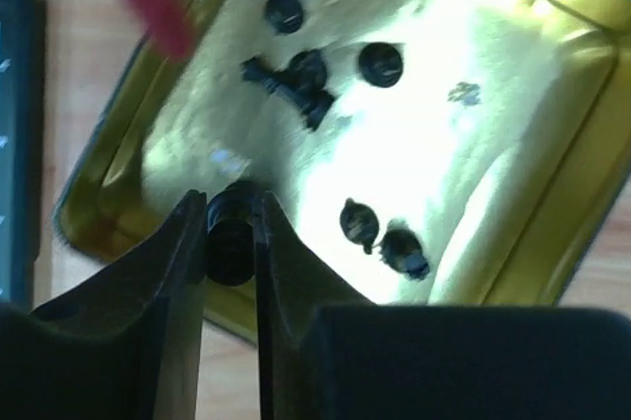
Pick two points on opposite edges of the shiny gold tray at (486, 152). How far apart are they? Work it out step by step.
Actual span ≈ 16.5 cm
Opposite edges: (201, 41), (595, 231)
Apparent span = sqrt((595 - 201)^2 + (231 - 41)^2) = 437 px
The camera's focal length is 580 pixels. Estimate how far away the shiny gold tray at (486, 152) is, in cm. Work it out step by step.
Depth = focal length * actual span / apparent span = 580 * 16.5 / 437 = 21.9 cm
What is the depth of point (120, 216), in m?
0.248
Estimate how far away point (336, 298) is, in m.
0.081
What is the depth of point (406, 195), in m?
0.244
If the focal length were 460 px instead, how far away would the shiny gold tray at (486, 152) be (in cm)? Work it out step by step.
Depth = focal length * actual span / apparent span = 460 * 16.5 / 437 = 17.4 cm
